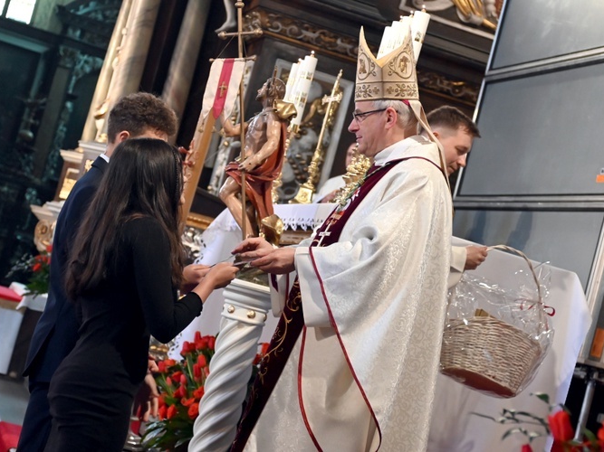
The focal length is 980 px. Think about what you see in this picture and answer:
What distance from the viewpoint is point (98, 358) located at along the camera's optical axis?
8.35ft

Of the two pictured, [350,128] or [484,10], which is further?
[484,10]

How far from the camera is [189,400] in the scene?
12.3 feet

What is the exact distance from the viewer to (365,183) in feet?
10.8

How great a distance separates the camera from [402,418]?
9.58ft

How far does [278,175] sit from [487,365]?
5.62 feet

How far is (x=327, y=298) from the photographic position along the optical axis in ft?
9.64

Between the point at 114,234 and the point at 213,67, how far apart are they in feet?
4.86

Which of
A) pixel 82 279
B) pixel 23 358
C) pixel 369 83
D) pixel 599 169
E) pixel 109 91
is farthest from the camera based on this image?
pixel 109 91

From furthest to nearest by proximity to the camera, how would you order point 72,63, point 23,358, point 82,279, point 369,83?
point 72,63, point 23,358, point 369,83, point 82,279

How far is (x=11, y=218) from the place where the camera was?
11061 mm

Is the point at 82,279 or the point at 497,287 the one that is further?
the point at 497,287

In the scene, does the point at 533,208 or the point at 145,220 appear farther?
the point at 533,208

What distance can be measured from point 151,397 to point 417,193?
4.18ft

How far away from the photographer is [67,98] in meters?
11.3

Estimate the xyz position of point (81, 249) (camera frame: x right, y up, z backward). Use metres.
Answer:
(-0.59, -0.06, -2.63)

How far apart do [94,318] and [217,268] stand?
504 mm

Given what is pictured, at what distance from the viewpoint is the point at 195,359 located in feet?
13.3

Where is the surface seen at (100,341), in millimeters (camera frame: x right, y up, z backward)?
(-529, -302, -2558)

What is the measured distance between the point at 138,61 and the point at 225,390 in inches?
236

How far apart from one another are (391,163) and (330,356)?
66 cm

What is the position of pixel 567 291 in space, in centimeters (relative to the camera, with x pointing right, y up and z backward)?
(104, -26, -385)

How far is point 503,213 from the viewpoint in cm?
488
